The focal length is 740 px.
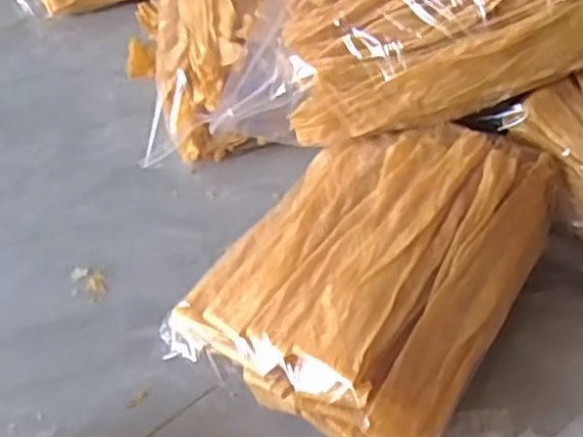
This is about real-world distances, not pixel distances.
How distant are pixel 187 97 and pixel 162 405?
0.42 m

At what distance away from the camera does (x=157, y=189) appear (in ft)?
3.60

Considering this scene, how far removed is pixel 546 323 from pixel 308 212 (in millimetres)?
320

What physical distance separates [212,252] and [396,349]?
35.9 cm

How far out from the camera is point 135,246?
1.03 meters

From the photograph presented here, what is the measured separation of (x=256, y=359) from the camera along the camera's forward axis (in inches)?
30.40

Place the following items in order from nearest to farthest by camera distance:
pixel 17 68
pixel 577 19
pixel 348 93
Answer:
1. pixel 577 19
2. pixel 348 93
3. pixel 17 68

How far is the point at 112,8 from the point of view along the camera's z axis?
1.36 m

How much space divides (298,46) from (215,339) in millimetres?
341

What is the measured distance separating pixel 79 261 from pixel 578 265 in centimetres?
63.2

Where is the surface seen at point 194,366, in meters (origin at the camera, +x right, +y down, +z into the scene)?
(-0.106, 0.167, 0.862)

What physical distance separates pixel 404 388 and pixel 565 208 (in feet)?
1.04

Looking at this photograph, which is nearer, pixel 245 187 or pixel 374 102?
pixel 374 102

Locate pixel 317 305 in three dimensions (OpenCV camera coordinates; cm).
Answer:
(2.8, 9.0, 76.9)

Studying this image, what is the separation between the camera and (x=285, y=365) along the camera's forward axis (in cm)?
74.9

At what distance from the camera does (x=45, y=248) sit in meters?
1.03

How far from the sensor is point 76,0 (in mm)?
1306

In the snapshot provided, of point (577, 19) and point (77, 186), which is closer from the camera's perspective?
point (577, 19)

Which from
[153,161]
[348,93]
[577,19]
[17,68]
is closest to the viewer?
[577,19]

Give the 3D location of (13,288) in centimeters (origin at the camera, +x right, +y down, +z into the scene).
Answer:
(-33.4, 8.9, 99.0)

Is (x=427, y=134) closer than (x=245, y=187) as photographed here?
Yes

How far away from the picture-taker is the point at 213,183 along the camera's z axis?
109.9 cm

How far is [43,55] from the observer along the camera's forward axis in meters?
1.35
